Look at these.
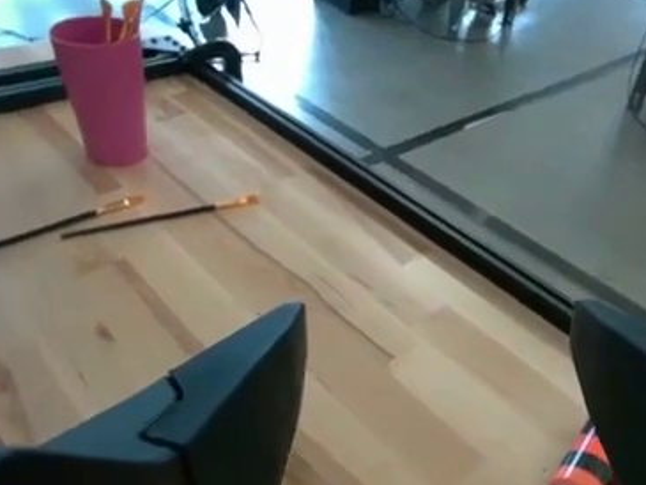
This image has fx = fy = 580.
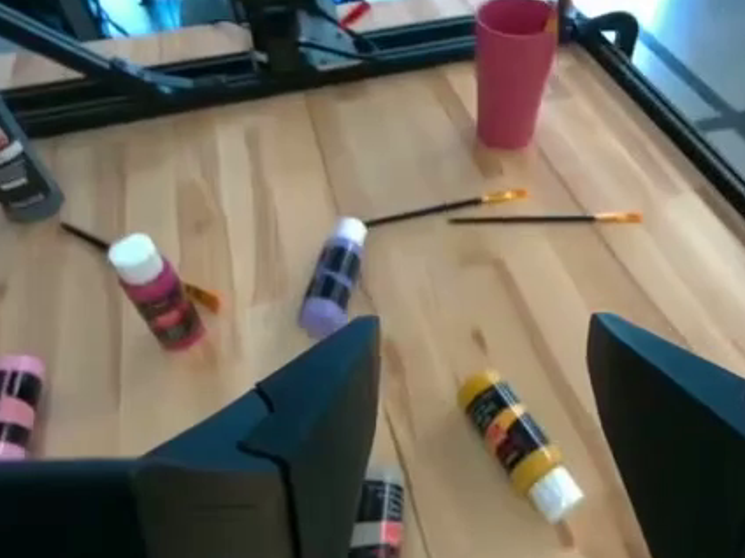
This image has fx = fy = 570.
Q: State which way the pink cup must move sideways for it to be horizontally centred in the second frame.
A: left
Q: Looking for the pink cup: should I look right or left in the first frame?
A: left
